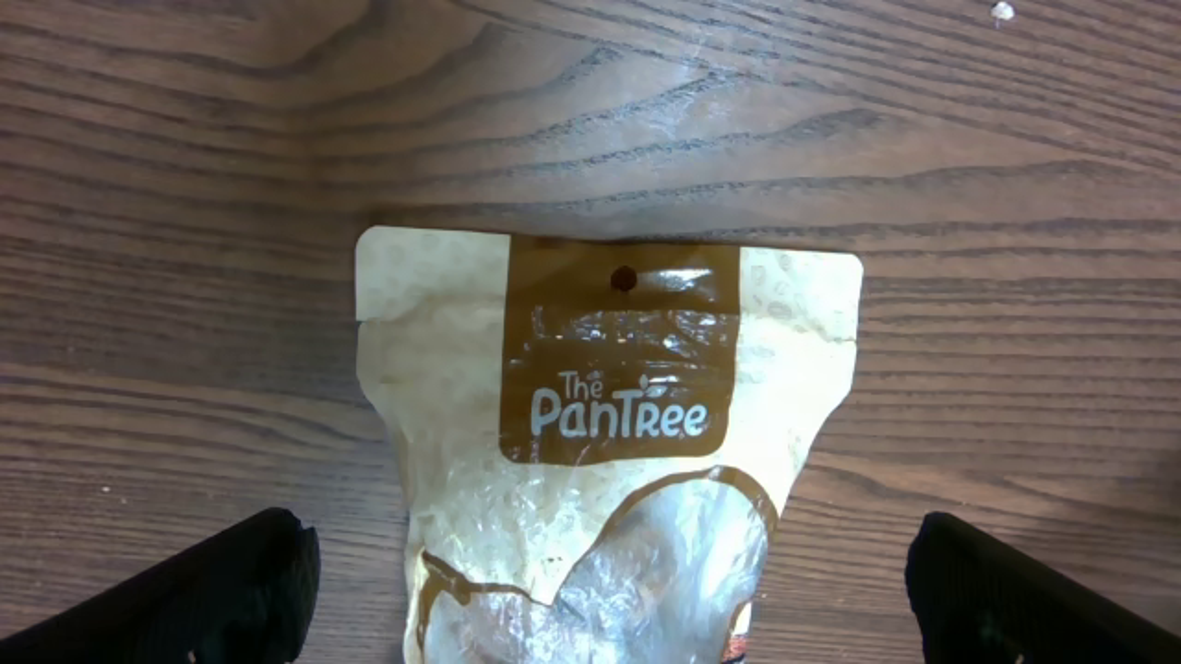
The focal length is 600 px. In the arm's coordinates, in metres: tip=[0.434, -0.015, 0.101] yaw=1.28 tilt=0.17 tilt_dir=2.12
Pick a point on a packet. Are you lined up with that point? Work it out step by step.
Packet: pixel (604, 380)
Where the gripper would land: (556, 362)
Gap right in the image ~ 0.014 m
Gap up in the image ~ -0.006 m
Image right, in the arm's axes = (cos(yaw), sin(yaw)) = (cos(1.28), sin(1.28)) = (0.287, 0.958)
Image up, in the arm's axes = (-sin(yaw), cos(yaw)) = (-0.958, 0.287)
Move = gap right * image right + gap up * image up = 0.014 * (0.287, 0.958) + (-0.006) * (-0.958, 0.287) = (0.010, 0.012) m
New position = tip + move = (0.434, -0.015) + (0.010, 0.012) = (0.444, -0.003) m
Distance to move = sqrt(0.010**2 + 0.012**2) = 0.016 m
Lined up (within 0.02 m)? 0.016 < 0.02, so yes
